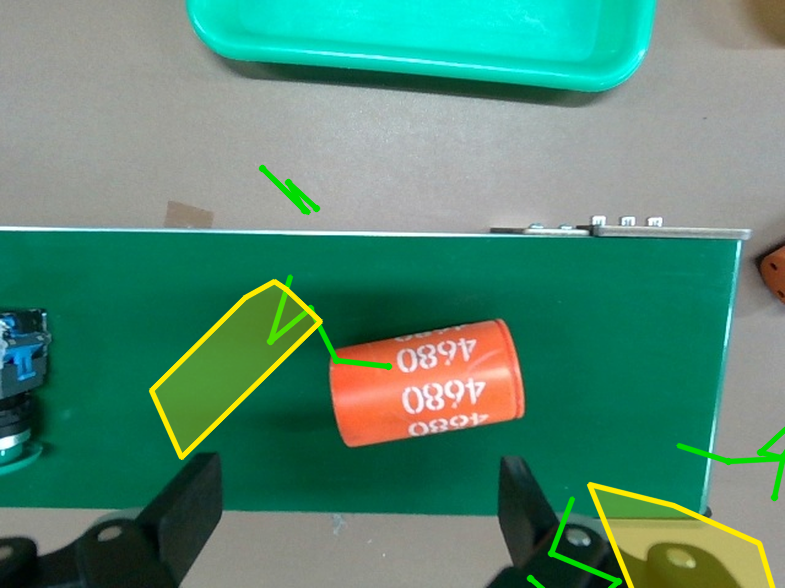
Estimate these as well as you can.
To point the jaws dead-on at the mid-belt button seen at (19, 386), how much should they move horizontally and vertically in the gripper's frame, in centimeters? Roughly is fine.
left: 17, up: 1
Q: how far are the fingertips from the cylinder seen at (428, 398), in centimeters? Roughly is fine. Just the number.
4
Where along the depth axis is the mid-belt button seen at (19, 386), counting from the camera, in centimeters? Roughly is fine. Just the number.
23
